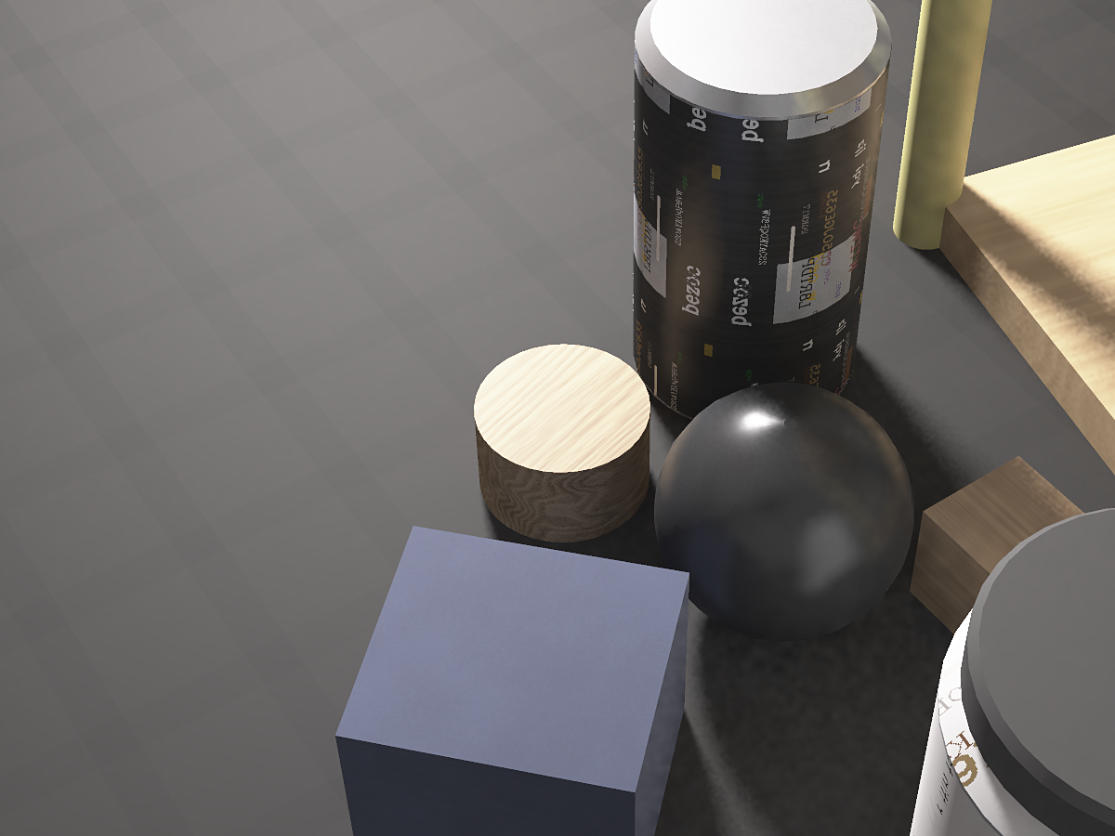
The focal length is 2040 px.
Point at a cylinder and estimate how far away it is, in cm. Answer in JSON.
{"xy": [563, 442], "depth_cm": 55.0}
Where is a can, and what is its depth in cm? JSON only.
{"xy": [753, 191], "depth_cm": 52.0}
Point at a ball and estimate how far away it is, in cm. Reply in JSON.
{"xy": [784, 511], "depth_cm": 49.3}
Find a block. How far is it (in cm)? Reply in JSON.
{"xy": [516, 694], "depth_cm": 46.2}
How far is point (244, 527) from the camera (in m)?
0.571
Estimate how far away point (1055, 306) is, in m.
0.599
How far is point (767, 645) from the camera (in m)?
0.539
